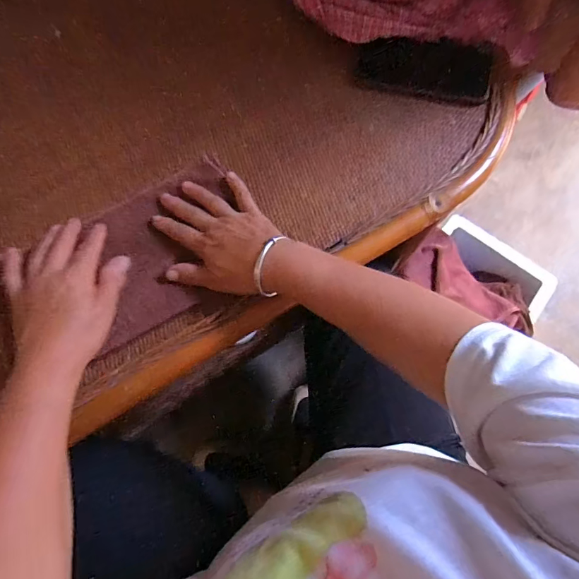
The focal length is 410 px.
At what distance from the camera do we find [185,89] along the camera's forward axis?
1.646ft

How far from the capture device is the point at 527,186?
1.06 meters

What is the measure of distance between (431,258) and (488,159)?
27.1 cm

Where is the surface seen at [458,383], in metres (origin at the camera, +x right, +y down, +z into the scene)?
(0.130, 0.072, 0.312)

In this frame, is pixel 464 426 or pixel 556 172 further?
pixel 556 172

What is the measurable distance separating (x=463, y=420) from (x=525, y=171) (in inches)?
38.50

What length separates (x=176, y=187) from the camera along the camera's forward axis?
17.71 inches

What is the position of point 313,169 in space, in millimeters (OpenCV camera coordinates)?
(28, -140, 477)

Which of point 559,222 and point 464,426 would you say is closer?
point 464,426

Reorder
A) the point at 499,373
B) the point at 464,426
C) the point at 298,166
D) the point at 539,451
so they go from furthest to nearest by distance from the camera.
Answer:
the point at 298,166
the point at 464,426
the point at 499,373
the point at 539,451

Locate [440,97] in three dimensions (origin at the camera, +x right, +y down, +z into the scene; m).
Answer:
(0.185, -0.237, 0.501)

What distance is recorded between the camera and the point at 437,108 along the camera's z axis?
0.50 metres

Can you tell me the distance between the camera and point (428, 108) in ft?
1.64

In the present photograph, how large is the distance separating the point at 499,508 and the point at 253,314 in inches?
9.99

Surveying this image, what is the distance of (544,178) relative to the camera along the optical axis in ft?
3.49

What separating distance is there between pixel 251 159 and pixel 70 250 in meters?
0.22

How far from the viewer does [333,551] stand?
24.1cm

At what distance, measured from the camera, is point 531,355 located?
28.8cm

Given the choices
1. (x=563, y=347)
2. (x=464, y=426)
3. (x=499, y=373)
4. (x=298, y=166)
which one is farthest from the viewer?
(x=563, y=347)

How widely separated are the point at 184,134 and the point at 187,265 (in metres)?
0.18

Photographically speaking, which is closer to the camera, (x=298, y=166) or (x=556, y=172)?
(x=298, y=166)

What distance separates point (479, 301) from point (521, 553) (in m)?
0.60

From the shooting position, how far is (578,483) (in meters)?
0.20
